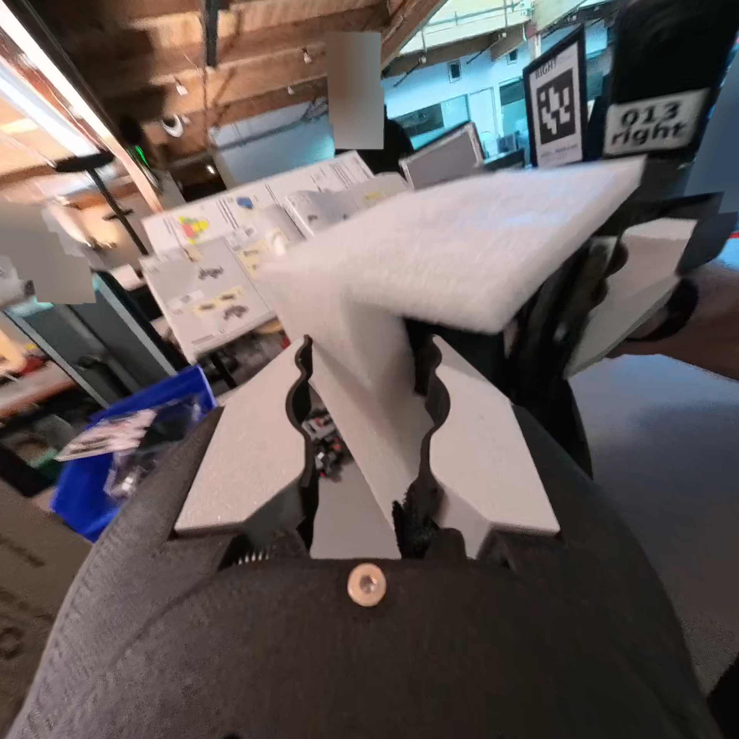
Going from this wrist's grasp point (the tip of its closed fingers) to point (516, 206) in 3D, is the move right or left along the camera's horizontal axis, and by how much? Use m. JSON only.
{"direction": "right", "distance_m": 0.057}

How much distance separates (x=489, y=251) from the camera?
10.0 cm

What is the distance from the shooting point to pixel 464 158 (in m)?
1.01

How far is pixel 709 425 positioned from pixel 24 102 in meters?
4.87

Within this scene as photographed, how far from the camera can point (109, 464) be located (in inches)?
21.01

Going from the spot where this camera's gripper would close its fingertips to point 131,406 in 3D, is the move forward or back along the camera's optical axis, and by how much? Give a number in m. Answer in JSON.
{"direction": "forward", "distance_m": 0.474}

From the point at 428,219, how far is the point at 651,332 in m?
0.14

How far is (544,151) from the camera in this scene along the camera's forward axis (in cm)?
101.1

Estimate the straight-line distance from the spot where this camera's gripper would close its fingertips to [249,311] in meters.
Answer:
0.40

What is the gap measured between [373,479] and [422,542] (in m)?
0.07

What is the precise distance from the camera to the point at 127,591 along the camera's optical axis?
0.05 metres

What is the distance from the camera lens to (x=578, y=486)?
0.225 ft

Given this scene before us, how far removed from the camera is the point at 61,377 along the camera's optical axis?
155.2cm

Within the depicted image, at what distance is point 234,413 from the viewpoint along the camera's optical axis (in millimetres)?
89

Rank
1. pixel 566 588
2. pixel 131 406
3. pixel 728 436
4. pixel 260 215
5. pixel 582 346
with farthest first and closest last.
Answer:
pixel 131 406
pixel 260 215
pixel 728 436
pixel 582 346
pixel 566 588

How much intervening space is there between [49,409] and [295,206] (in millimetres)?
1813

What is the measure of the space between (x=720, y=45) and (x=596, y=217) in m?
0.12

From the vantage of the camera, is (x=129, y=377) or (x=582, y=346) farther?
(x=129, y=377)

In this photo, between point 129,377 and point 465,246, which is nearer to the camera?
point 465,246

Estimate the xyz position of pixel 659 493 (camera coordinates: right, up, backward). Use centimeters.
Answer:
(24.7, -10.6, -26.4)

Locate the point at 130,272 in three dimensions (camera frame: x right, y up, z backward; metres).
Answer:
(-2.904, 1.182, -3.770)

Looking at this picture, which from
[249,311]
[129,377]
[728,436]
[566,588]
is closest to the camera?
[566,588]

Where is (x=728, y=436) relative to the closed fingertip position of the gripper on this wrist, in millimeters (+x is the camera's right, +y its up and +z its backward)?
(330, -77, -133)

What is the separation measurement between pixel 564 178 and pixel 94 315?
842 millimetres

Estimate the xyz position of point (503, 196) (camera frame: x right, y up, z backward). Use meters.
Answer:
(0.057, 0.073, -0.132)

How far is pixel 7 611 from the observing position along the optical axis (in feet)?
0.51
